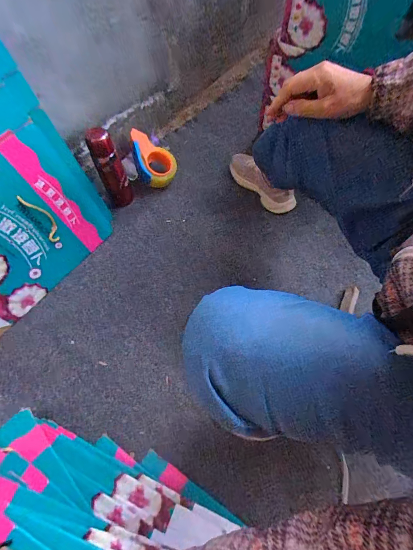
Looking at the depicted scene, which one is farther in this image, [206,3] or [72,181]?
[206,3]

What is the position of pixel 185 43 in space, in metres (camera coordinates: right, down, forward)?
(-0.069, -0.751, 0.954)

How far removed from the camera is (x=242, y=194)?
0.936m

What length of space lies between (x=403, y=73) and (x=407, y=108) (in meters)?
0.038

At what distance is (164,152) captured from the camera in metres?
0.939

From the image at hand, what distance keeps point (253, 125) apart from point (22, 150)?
78.9 centimetres

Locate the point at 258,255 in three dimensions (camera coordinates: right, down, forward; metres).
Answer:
(0.146, -0.055, 0.829)

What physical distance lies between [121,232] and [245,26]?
3.017ft

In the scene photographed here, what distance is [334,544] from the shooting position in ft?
0.757

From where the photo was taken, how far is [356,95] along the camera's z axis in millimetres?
368

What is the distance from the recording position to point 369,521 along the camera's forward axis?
226 mm

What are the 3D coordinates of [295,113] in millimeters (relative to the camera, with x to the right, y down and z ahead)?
(122, -221, 403)

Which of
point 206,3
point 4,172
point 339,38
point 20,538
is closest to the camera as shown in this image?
point 20,538

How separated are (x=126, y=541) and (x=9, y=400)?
42.0 centimetres

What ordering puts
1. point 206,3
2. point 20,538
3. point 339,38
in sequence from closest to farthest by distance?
point 20,538 < point 339,38 < point 206,3

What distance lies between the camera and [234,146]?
3.808ft

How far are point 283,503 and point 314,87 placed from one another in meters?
0.693

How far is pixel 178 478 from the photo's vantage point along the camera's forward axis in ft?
1.896

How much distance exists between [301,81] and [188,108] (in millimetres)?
863

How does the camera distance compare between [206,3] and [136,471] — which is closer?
[136,471]

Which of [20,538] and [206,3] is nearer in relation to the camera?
[20,538]

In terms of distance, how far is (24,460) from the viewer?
1.709 ft

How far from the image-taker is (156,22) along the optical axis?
2.544 feet
